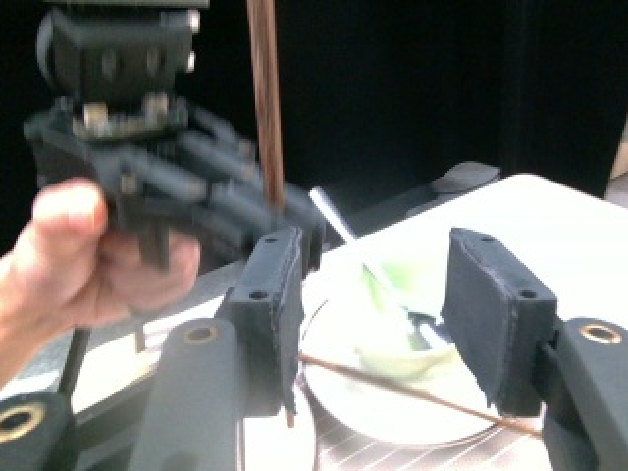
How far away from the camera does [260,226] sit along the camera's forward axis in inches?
5.62

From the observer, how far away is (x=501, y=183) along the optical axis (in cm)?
57.0

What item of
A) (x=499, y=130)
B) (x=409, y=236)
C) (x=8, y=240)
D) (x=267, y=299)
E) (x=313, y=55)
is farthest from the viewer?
(x=499, y=130)

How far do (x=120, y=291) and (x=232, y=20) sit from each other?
3.458 ft

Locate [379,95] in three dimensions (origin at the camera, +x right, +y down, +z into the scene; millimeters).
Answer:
(223, -473, 1424)

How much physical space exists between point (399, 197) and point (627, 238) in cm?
125.8

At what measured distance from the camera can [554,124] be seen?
1344 millimetres

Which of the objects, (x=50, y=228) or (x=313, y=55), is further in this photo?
(x=313, y=55)

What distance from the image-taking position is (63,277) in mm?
211

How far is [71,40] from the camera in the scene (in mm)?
156

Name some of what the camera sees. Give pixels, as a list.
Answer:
- spoon [356, 252]

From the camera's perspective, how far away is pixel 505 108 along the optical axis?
58.57 inches

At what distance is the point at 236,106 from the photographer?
120.5 cm

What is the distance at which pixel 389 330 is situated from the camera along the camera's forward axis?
37.1 cm

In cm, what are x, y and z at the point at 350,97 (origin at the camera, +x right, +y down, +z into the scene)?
(11.9, -44.8, 137.2)

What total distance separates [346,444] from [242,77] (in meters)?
1.073

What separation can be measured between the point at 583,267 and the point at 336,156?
1.104 meters

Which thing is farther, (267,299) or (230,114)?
(230,114)
